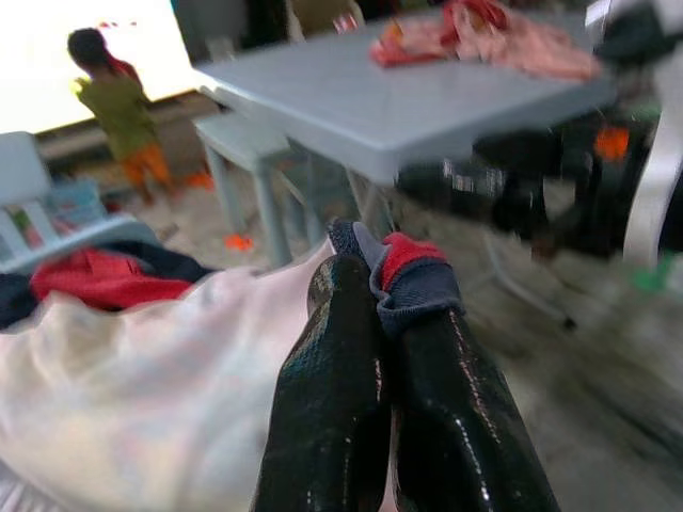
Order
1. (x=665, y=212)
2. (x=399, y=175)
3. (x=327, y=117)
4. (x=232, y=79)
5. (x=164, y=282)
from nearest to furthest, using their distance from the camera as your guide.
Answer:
(x=665, y=212), (x=399, y=175), (x=164, y=282), (x=327, y=117), (x=232, y=79)

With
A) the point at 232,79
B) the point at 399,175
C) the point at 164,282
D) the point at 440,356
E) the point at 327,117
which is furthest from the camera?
the point at 232,79

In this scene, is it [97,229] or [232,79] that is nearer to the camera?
[97,229]

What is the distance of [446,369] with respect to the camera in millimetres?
60

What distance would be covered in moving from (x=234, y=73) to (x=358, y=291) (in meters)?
0.921

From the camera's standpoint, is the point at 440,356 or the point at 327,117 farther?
the point at 327,117

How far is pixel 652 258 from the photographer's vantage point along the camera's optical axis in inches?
7.04

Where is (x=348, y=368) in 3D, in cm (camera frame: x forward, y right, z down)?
(6.0, 0.0, 1.6)

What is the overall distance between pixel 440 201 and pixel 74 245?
0.509 metres

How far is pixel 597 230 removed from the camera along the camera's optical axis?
19.2cm

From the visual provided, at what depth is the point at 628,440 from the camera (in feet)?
2.801

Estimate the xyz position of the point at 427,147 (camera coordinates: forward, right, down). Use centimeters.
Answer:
(44.1, 8.2, -10.9)

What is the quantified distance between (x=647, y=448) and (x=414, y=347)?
103.5cm

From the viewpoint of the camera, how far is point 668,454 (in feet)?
2.738

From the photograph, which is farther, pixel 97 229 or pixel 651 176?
pixel 97 229

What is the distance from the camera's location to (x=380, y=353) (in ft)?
0.211

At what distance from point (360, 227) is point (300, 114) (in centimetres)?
54.5

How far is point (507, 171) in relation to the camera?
215 mm

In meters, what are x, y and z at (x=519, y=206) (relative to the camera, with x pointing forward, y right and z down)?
(0.210, 0.083, -0.023)

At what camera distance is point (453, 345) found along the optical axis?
63 mm

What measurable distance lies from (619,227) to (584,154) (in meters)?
0.036

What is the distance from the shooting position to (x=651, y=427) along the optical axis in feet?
2.840
